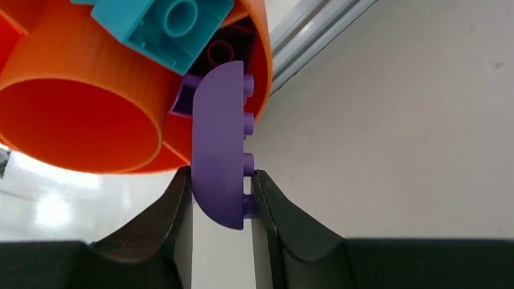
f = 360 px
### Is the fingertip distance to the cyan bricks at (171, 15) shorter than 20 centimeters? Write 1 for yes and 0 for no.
1

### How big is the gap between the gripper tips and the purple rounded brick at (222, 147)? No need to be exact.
Approximately 2 centimeters

